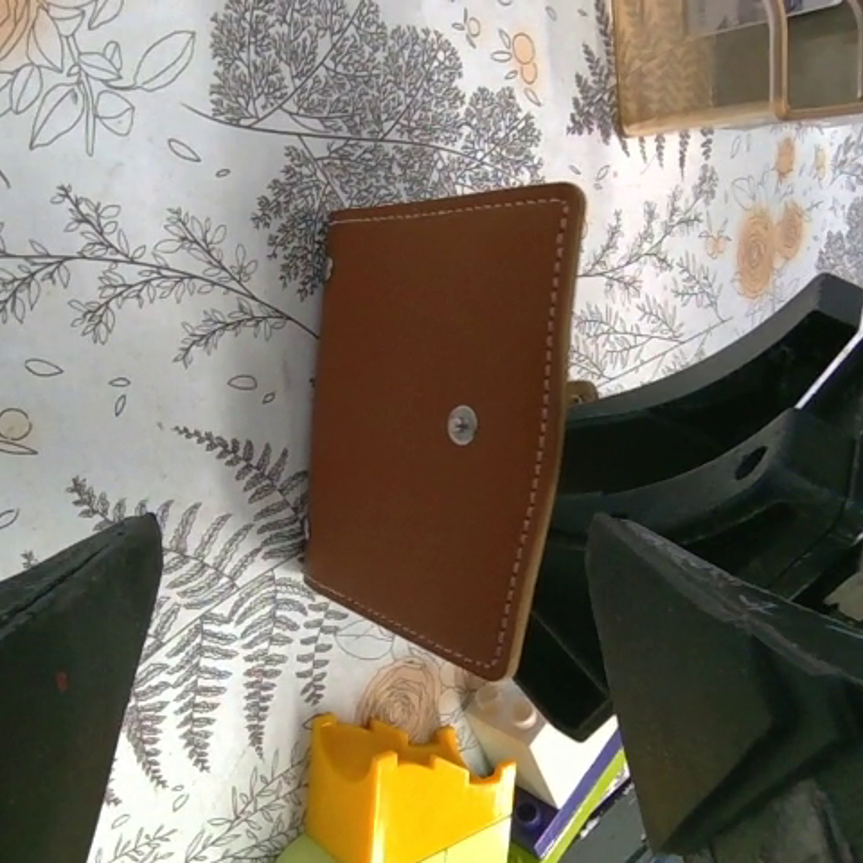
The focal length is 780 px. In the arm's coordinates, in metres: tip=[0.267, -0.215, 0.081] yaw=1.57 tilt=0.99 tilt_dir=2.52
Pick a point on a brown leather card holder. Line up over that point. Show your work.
Brown leather card holder: at (450, 283)
Spot straight below the gripper: (199, 484)
Gap right in the picture ≈ 0.034 m
Gap up in the picture ≈ 0.051 m
Picture right, in the arm's axes = (cos(yaw), sin(yaw)) = (cos(1.57), sin(1.57)) = (0.001, 1.000)
Picture up, in the arm's axes = (-sin(yaw), cos(yaw)) = (-1.000, 0.001)
Move = gap right × picture right + gap up × picture up = 0.034 × (0.001, 1.000) + 0.051 × (-1.000, 0.001) = (-0.051, 0.034) m
Target = tip + move = (0.267, -0.215) + (-0.051, 0.034) = (0.216, -0.181) m
Length of the move = √((-0.051)² + 0.034²) = 0.061 m
Lined up already (within 0.02 m)? 0.061 ≥ 0.02, so no
